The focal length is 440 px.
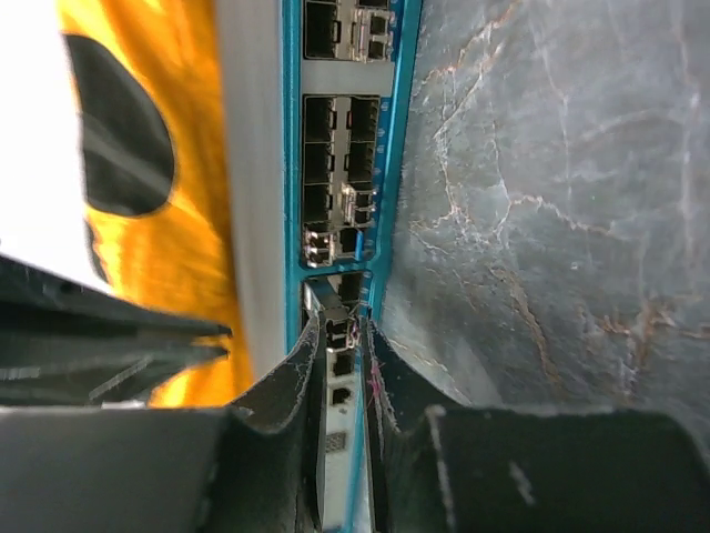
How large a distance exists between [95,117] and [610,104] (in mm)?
410

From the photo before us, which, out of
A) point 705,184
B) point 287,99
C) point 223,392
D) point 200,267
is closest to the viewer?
point 705,184

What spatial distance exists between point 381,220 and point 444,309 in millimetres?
42

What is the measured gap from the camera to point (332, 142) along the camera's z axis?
0.467ft

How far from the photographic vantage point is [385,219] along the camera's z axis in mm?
162

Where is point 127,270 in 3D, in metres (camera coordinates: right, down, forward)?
(-0.219, 0.003, 0.418)

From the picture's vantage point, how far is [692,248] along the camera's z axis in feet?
0.213

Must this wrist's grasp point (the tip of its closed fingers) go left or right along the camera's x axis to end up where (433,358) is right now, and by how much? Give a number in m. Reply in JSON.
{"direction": "right", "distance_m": 0.029}

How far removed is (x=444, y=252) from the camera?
134 mm

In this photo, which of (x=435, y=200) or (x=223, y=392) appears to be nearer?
(x=435, y=200)

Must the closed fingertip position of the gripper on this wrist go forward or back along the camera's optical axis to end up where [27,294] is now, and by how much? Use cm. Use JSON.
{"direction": "forward", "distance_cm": 6.0}

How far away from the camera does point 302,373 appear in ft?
0.314

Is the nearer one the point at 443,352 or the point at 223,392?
the point at 443,352

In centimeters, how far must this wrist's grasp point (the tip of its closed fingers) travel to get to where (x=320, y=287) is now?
2.2

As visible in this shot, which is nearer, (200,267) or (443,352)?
(443,352)

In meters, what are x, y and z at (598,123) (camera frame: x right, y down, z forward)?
(0.044, -0.026, 0.078)

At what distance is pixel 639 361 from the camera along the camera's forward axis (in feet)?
0.248

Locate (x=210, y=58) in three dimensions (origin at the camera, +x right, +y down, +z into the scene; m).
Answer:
(-0.115, -0.168, 0.346)

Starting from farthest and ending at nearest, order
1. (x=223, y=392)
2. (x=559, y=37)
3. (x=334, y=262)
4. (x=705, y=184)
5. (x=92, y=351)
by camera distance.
(x=223, y=392)
(x=92, y=351)
(x=334, y=262)
(x=559, y=37)
(x=705, y=184)

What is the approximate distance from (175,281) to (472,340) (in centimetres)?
37.7

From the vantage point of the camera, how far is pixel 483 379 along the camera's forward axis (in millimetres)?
122

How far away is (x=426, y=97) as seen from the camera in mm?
133

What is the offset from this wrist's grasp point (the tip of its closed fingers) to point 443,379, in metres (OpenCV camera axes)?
(0.032, 0.016, -0.004)

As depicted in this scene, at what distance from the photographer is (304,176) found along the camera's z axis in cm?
14.5

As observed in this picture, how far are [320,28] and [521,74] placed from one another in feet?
0.202

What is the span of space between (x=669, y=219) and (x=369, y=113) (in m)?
0.097
